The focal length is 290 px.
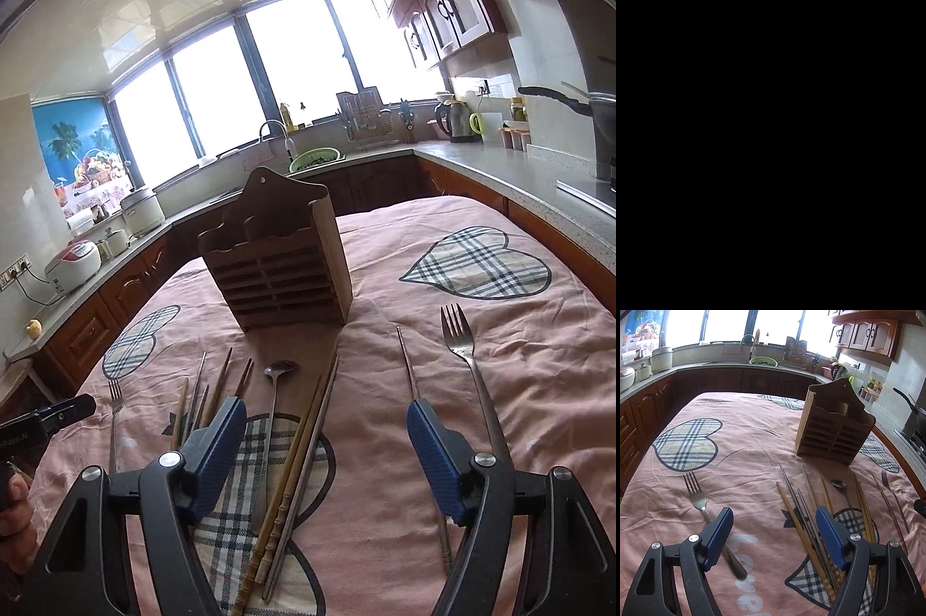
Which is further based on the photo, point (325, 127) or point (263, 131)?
point (263, 131)

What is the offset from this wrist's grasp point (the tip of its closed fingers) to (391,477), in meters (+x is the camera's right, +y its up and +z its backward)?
(0.046, -0.069, -0.040)

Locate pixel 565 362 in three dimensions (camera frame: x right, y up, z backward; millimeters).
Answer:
(214, -42, -168)

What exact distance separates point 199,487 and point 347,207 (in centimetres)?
158.2

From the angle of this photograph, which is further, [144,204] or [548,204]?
[144,204]

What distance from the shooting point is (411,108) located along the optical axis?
1527mm

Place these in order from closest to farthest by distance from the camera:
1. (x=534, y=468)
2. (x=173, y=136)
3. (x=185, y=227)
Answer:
(x=534, y=468) → (x=185, y=227) → (x=173, y=136)

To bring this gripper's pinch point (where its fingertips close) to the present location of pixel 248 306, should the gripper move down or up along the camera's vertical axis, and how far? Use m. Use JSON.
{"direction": "up", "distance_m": 0.046}

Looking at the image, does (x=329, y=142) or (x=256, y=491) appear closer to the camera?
(x=256, y=491)

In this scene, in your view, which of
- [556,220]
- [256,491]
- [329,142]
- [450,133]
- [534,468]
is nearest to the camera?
[534,468]

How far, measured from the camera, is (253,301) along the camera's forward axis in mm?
346

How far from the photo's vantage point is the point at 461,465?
66 millimetres

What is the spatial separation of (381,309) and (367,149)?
67.29 inches

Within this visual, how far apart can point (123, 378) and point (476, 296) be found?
50.4 cm

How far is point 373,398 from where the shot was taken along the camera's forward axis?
22.5cm

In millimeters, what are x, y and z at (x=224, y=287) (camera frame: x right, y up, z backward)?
(-101, 25, -344)

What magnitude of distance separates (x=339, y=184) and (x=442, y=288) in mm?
1291

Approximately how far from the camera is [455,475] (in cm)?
6.2

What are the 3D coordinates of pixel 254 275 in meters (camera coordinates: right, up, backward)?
(-0.060, 0.036, -0.321)

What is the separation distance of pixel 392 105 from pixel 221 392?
1.991 metres

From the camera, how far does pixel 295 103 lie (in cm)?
177.0

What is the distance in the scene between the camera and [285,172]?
1852 millimetres

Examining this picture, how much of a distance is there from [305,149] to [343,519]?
2.123 metres

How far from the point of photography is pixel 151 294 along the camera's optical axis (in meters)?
1.437

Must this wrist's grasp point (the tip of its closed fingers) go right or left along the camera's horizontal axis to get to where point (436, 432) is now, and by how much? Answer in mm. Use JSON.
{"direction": "right", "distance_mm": 33}

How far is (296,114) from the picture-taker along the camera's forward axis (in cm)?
178.9

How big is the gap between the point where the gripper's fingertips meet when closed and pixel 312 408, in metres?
0.116
